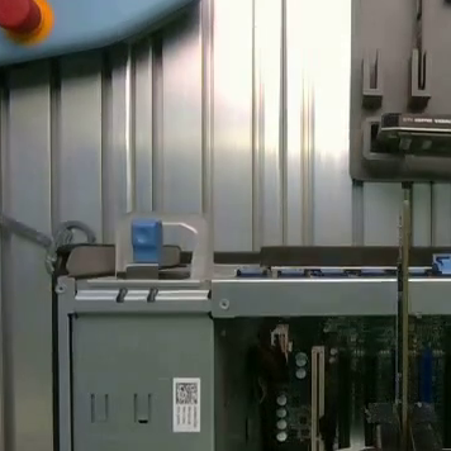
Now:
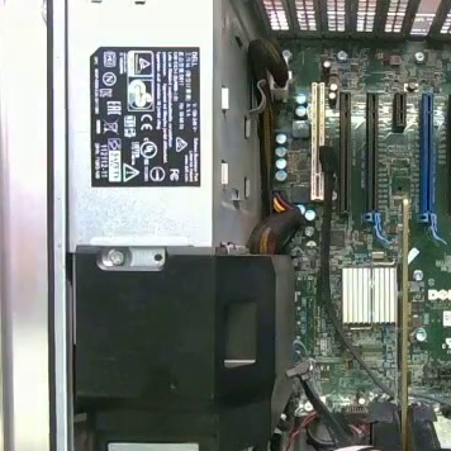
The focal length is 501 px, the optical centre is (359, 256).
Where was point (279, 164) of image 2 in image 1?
[280, 425]
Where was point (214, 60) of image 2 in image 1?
out of view
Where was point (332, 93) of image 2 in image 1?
[331, 357]
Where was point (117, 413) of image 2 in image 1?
out of view
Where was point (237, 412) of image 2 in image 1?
out of view
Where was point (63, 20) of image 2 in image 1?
[69, 440]
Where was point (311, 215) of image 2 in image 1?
out of view
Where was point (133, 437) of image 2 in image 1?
out of view
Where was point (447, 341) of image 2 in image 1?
out of view
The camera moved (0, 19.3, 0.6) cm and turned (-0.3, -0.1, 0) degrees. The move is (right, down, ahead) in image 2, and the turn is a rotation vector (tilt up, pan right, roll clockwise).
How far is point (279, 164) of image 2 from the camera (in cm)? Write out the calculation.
Match in image 1: (280, 425)
Lens distortion: small
Corrected for the turn = (280, 425) rotated by (0.3, 0.1, 0) degrees = (281, 422)
Parallax in y = 422 − 164 = 258 px
Pixels from centre = 422 − 256 = 166 px
Depth = (focal length × move down − pixels from centre × move ahead) / parallax = (501 × 19.3 − 166 × 0.6) / 258 = (9669.3 − 99.6) / 258 = 9569.7 / 258 = 37.1 cm
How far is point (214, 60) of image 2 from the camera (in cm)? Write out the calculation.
Match in image 1: out of view, so can't triangulate
Depth ≈ 23.4 cm
